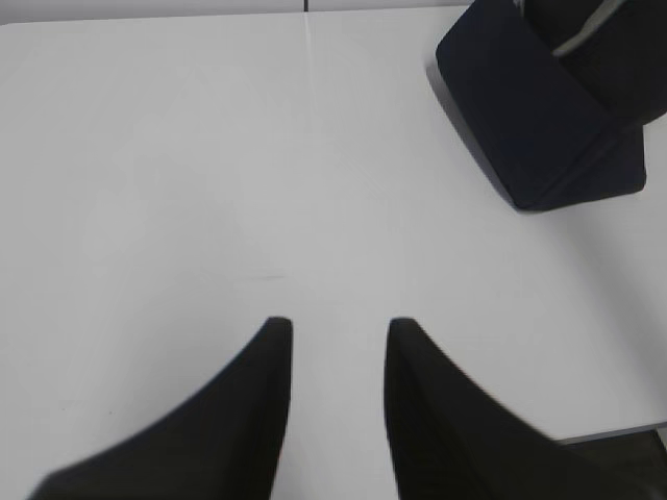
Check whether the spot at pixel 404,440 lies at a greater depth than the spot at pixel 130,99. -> No.
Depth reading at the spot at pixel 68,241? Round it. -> 44 cm.
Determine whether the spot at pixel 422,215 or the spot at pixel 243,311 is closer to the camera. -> The spot at pixel 243,311.
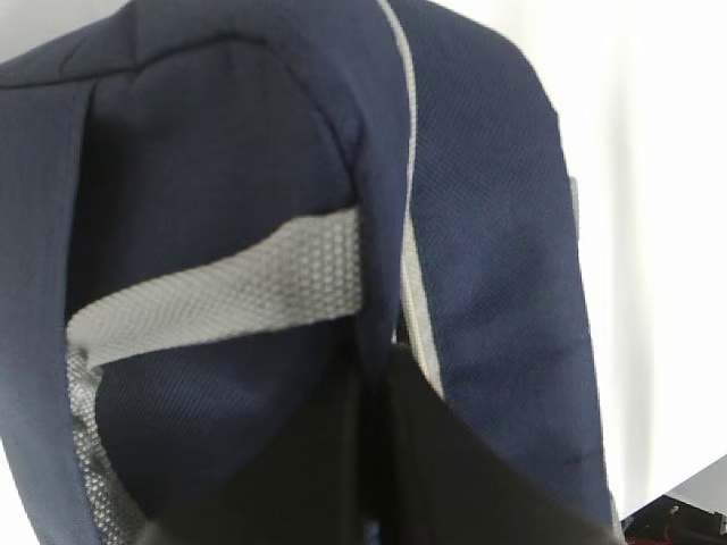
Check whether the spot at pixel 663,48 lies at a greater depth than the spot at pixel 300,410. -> Yes.
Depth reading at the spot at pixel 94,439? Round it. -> 13 cm.
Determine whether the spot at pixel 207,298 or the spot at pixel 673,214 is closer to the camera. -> The spot at pixel 207,298.
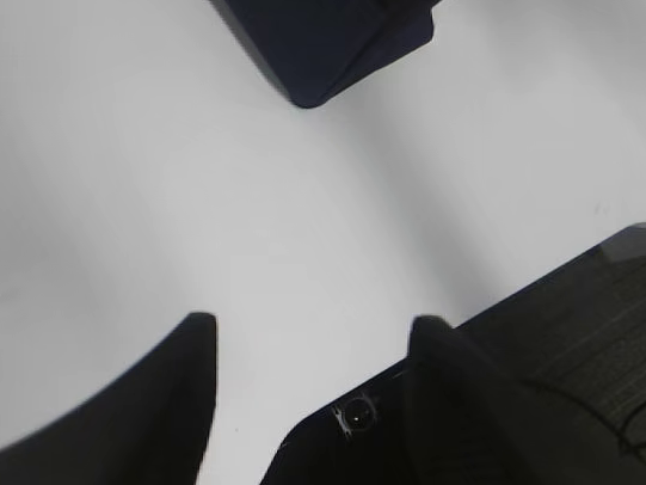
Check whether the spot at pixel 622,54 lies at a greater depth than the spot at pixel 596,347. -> No.
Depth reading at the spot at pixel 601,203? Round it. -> 47 cm.
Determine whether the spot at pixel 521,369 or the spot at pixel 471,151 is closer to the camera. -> The spot at pixel 471,151.
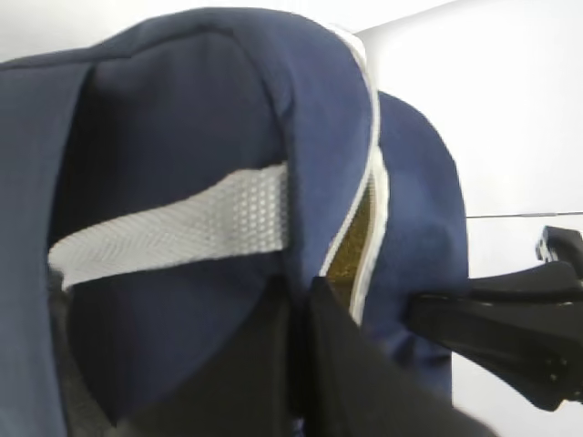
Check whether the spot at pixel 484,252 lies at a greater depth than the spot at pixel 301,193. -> Yes.
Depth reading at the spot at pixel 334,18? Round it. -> 74 cm.
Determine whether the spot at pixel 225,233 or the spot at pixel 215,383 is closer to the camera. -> The spot at pixel 215,383.
